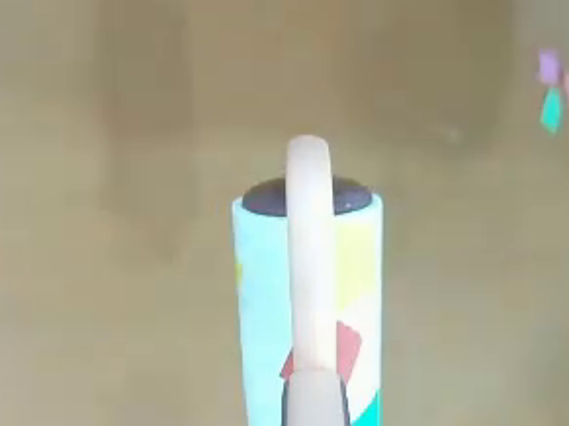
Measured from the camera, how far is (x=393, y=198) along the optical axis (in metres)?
0.47

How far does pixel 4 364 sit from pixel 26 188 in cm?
9.0

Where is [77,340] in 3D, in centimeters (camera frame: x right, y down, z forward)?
(-10.9, 6.5, 35.8)

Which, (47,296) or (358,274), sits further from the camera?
(47,296)

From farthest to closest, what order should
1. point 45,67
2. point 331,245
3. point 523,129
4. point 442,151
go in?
1. point 523,129
2. point 442,151
3. point 45,67
4. point 331,245

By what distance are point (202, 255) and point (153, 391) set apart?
8.2 cm

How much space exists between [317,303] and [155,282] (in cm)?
22.0

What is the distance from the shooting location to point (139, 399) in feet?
1.25

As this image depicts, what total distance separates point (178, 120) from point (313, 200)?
220 millimetres

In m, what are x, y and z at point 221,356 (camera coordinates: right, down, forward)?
(-0.037, 0.083, 0.405)

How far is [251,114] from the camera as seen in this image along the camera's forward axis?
1.328ft

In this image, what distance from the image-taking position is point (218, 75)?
1.284 feet

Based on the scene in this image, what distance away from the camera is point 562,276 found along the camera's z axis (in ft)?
1.89

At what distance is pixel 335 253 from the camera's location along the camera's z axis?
18.2 centimetres

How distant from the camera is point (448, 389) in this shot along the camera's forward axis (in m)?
0.51

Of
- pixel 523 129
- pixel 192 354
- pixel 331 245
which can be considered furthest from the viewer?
pixel 523 129

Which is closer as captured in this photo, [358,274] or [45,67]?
[358,274]

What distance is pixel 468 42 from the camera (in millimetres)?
491

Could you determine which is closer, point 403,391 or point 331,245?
point 331,245

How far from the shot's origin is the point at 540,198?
1.805ft

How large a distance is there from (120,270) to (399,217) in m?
0.19

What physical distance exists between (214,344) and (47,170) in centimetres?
13.8

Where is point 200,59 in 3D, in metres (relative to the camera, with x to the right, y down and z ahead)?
(-0.046, -0.085, 0.384)
